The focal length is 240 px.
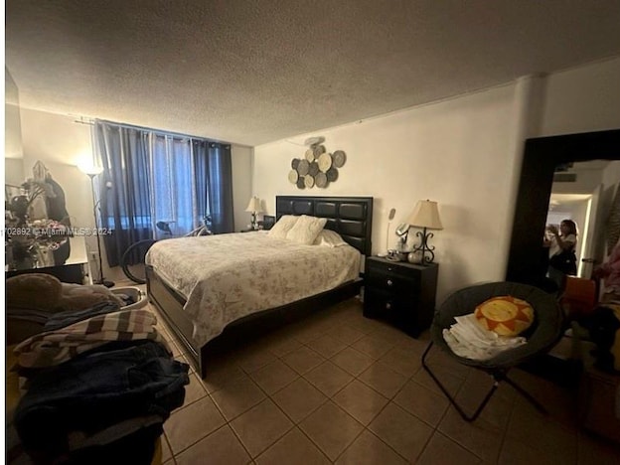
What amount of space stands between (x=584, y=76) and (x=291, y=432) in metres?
3.15

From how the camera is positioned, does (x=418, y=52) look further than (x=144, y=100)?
No

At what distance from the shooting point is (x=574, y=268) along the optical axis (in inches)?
72.7

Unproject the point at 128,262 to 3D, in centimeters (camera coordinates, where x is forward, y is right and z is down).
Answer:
(362, -272, 46)

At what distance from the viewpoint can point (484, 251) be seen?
2312 millimetres

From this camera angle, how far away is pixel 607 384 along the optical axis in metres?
1.37

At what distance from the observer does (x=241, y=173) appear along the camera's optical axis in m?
5.00

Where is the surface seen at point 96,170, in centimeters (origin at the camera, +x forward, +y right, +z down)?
(307, -272, -79)

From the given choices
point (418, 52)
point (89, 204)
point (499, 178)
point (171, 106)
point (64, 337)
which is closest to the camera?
point (64, 337)

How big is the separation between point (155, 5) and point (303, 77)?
1082 mm

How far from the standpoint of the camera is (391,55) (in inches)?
68.3

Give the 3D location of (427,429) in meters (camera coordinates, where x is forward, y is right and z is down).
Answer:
(1.45, 0.69, 1.16)

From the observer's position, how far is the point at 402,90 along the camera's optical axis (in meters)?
2.31

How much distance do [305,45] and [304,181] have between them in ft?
7.69

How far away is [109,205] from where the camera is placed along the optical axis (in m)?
3.49

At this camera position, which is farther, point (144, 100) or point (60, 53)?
point (144, 100)

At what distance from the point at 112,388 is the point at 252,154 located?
16.1 feet

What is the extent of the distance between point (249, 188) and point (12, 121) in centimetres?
349

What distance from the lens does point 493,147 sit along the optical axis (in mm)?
2212

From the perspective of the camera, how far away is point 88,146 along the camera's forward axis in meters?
3.35

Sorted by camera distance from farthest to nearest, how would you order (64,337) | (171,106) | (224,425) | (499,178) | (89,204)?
1. (89,204)
2. (171,106)
3. (499,178)
4. (224,425)
5. (64,337)

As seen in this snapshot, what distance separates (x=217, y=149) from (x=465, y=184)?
4015 mm
